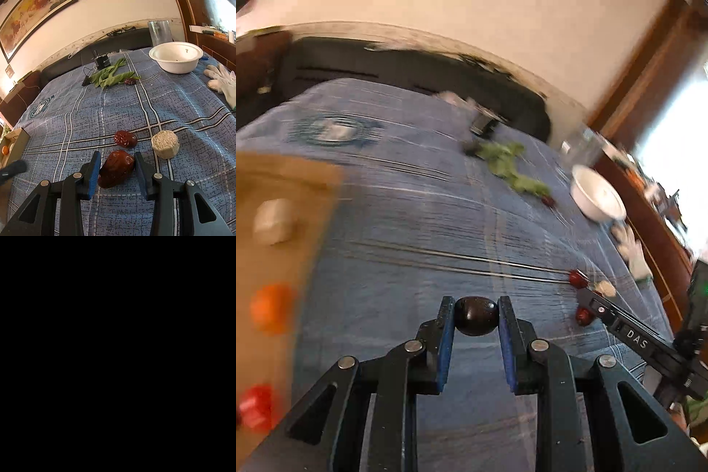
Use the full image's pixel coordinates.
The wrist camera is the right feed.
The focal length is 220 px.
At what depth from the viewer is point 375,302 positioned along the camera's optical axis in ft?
0.49

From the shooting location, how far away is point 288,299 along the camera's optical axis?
114mm

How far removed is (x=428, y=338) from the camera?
8.2cm

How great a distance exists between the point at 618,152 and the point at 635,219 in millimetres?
368

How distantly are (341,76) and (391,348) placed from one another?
139.9cm

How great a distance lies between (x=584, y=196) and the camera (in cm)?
39.3

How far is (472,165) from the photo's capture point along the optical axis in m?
0.35

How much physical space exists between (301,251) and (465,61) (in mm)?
1353

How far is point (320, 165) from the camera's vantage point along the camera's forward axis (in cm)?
16.2

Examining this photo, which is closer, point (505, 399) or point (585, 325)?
point (505, 399)

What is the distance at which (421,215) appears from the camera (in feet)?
0.75

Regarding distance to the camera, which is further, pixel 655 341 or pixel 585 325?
pixel 585 325

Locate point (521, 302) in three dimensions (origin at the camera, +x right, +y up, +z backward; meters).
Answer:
(0.049, -0.066, -0.210)

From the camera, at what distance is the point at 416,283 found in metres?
0.18

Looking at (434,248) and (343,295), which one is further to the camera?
(434,248)

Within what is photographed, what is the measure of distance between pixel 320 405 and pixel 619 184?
109.2 cm

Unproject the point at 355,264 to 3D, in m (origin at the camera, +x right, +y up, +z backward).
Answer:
(-0.095, -0.022, -0.163)

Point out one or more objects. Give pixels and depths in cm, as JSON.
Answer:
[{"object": "dark red date", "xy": [476, 317], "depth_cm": 10.7}, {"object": "cardboard box", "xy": [307, 232], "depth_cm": 15.4}]
